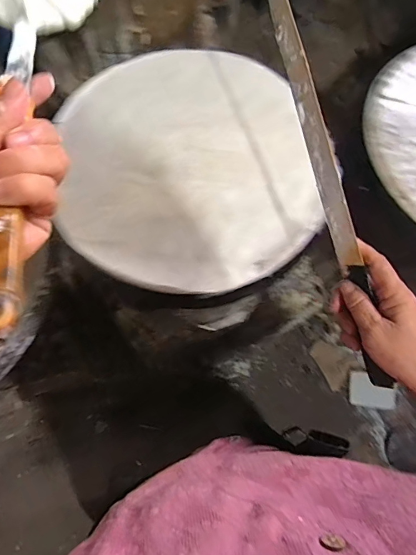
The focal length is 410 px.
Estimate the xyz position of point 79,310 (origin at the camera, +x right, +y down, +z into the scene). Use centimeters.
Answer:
(-35.3, 9.1, 113.0)

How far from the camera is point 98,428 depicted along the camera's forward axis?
3.827 feet

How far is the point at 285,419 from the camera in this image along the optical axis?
3.908 ft

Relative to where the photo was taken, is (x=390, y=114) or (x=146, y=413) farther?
(x=146, y=413)

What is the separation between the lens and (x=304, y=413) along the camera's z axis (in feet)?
3.96

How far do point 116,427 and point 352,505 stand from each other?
3.159 ft

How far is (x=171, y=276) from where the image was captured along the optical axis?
0.49 metres

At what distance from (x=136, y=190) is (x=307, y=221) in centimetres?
21.8

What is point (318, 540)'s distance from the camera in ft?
0.88

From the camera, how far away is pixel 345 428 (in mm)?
1204

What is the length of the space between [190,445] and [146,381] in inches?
8.37

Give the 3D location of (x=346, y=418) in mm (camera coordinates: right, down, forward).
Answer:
(393, 398, 1213)

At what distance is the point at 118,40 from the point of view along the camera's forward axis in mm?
887

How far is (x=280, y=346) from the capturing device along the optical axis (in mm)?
1260

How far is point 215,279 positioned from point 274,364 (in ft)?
2.66

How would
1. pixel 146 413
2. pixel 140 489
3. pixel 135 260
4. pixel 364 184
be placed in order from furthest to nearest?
pixel 146 413, pixel 364 184, pixel 135 260, pixel 140 489

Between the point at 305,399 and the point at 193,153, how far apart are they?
905 millimetres

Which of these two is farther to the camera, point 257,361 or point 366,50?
point 366,50

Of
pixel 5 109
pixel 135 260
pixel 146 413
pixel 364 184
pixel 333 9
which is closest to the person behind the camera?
pixel 5 109

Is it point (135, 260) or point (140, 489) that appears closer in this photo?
point (140, 489)

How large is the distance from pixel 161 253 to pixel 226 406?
78.9 cm

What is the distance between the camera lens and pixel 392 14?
145.5 centimetres

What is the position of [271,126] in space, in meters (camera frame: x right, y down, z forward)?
(0.084, -0.201, 0.546)
